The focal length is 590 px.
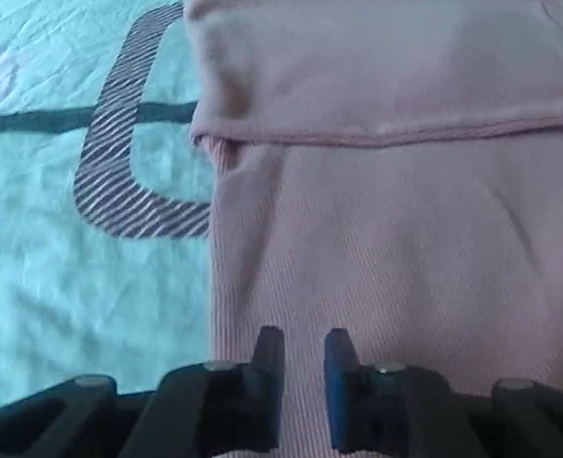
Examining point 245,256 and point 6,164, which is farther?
point 6,164

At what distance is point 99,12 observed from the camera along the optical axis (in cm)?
40.9

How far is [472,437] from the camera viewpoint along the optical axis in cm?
7.8

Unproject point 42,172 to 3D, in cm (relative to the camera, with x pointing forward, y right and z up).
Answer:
(26.3, -11.5, 2.6)

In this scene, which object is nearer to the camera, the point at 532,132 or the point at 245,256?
the point at 245,256

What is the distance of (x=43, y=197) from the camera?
25.1 centimetres

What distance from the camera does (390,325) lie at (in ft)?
0.62

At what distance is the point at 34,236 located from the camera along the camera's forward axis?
0.761 feet

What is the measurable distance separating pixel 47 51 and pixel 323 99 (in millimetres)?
200

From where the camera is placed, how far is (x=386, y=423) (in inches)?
4.14

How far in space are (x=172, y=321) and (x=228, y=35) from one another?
0.22 m

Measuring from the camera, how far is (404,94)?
0.975 feet

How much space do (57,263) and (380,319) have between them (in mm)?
126

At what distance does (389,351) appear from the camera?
0.596 feet

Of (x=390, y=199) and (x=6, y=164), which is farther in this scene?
(x=6, y=164)

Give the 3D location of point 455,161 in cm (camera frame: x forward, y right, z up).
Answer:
(26.0, 8.0, 3.1)

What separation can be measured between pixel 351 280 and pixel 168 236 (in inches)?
3.04

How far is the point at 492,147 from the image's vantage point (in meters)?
0.27

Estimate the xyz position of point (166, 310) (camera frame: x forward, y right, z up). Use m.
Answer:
(0.205, -0.041, -0.029)

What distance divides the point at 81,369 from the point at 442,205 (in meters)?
0.15

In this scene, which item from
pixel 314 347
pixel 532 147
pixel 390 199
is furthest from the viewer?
pixel 532 147

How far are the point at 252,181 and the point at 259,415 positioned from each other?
0.15 metres

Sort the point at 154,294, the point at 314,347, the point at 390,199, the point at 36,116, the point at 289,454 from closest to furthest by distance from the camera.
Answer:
1. the point at 289,454
2. the point at 314,347
3. the point at 154,294
4. the point at 390,199
5. the point at 36,116
